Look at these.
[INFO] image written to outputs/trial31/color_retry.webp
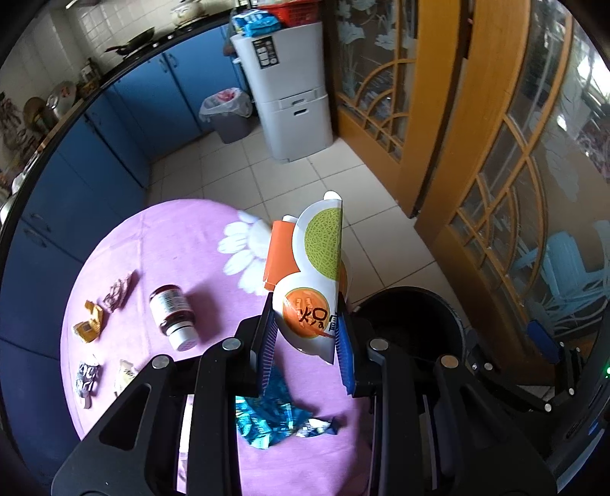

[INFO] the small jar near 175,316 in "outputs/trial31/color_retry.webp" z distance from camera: 20.3 cm
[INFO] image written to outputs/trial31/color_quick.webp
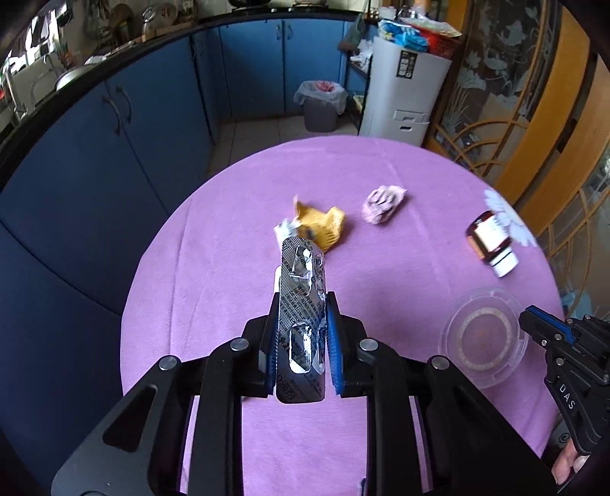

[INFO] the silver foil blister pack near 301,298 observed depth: 10.5 cm
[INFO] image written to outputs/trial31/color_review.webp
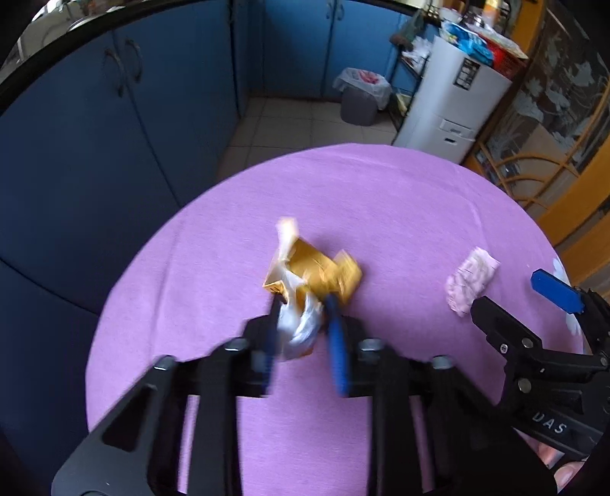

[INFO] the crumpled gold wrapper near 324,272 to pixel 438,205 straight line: 12.8 cm
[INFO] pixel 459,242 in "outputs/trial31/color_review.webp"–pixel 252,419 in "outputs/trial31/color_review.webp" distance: 19.7 cm
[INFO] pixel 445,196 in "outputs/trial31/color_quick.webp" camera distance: 26.1 cm
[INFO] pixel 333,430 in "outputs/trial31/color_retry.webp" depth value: 16.1 cm
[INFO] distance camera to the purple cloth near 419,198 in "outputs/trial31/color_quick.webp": 25.6 cm
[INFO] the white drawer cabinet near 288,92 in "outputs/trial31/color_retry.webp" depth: 84.8 cm
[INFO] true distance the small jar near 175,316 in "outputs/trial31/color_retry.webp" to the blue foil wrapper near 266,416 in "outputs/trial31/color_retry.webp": 13.0 cm
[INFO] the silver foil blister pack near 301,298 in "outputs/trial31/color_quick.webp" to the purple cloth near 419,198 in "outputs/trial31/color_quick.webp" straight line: 22.2 cm
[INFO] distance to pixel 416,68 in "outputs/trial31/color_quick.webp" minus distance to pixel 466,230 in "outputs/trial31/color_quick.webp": 47.5 cm
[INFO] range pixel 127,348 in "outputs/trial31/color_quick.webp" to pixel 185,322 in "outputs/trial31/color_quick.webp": 7.4 cm
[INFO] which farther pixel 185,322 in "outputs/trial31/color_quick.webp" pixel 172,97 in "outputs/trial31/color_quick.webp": pixel 172,97 in "outputs/trial31/color_quick.webp"
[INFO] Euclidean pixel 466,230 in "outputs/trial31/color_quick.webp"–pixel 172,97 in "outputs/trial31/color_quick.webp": 92.8 cm
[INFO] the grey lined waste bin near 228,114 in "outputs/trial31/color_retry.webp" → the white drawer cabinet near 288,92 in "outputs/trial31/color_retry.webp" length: 50.0 cm
